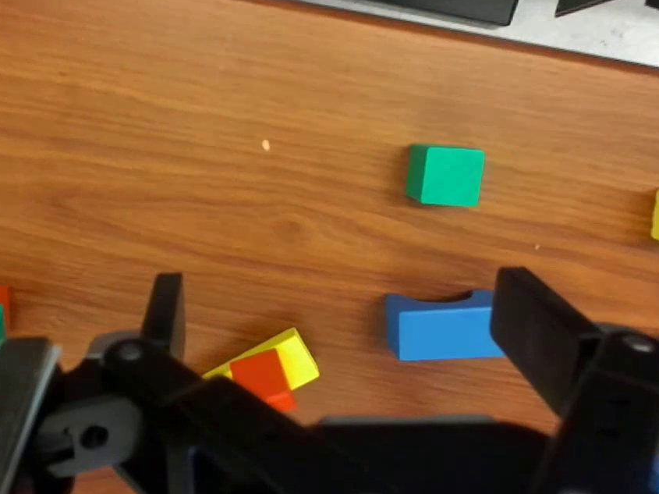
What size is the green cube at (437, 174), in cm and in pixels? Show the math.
Actual size: about 3.8 cm
Opposite edges: (408, 172), (481, 179)
Apparent size = sqrt((481 - 408)^2 + (179 - 172)^2) = 73 px
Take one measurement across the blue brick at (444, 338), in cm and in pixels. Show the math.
Actual size: about 3.3 cm
Opposite edges: (443, 302), (445, 359)
Apparent size = sqrt((445 - 443)^2 + (359 - 302)^2) = 57 px
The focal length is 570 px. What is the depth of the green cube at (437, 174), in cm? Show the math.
Depth = focal length * actual size / apparent size = 570 * 3.8 / 73 = 29.7 cm
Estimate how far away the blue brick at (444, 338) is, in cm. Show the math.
Depth = focal length * actual size / apparent size = 570 * 3.3 / 57 = 33.0 cm
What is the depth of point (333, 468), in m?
0.074
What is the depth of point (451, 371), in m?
0.362
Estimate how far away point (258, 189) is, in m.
0.341
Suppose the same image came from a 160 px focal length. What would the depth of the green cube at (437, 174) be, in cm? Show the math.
Depth = focal length * actual size / apparent size = 160 * 3.8 / 73 = 8.3 cm
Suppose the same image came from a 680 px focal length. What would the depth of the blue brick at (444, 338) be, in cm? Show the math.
Depth = focal length * actual size / apparent size = 680 * 3.3 / 57 = 39.4 cm
